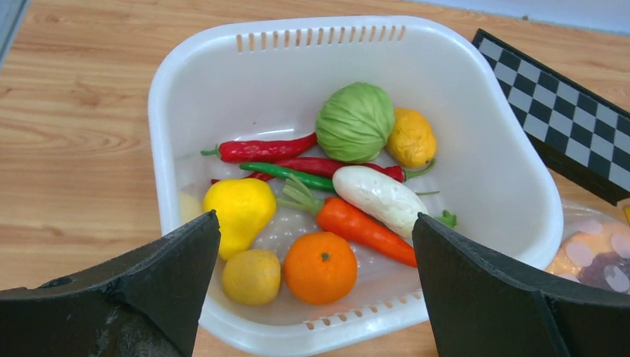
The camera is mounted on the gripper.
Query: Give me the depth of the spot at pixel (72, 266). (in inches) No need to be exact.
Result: Depth: 13 in.
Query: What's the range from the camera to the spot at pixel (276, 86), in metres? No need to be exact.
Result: The camera is 0.38 m from the spot at pixel (276, 86).
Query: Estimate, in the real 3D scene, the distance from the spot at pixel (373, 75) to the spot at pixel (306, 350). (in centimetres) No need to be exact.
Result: roughly 31 cm
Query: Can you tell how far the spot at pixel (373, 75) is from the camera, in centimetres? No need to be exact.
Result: Around 40 cm.
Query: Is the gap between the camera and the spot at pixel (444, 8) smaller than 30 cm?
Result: no
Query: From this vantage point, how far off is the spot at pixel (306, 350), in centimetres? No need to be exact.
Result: Close to 21 cm.
